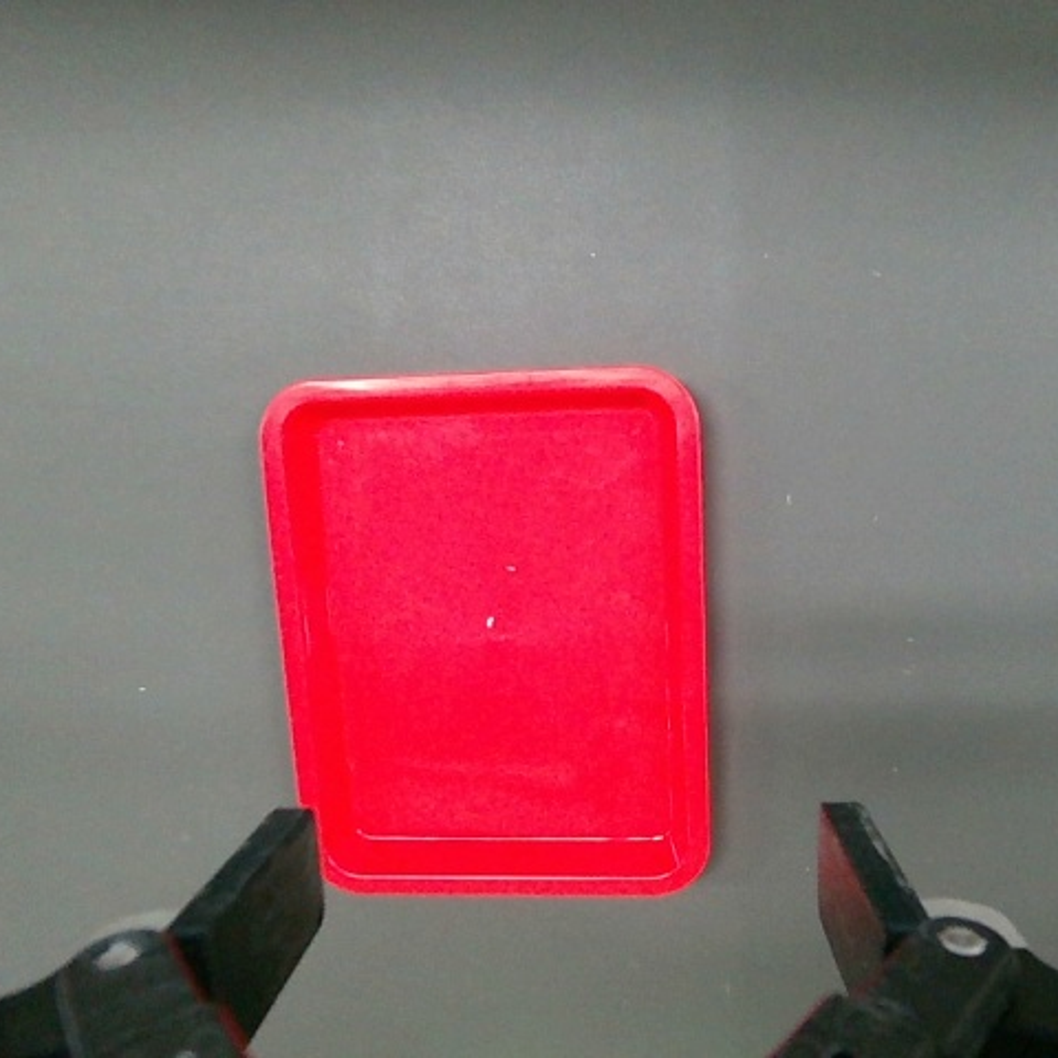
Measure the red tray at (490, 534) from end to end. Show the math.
True size: about 32.8 cm
Endpoints: (479, 376), (494, 892)
Size in pixels = sqrt((494 - 479)^2 + (892 - 376)^2) = 516 px
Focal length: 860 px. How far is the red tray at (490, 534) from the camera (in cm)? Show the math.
Distance from the camera = focal length * true size / size in pixels = 860 * 32.8 / 516 = 54.7 cm
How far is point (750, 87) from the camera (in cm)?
48.7
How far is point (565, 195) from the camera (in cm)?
50.4
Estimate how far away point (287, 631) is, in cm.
53.5
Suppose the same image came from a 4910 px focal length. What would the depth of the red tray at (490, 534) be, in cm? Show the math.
Distance from the camera = focal length * true size / size in pixels = 4910 * 32.8 / 516 = 312.1 cm
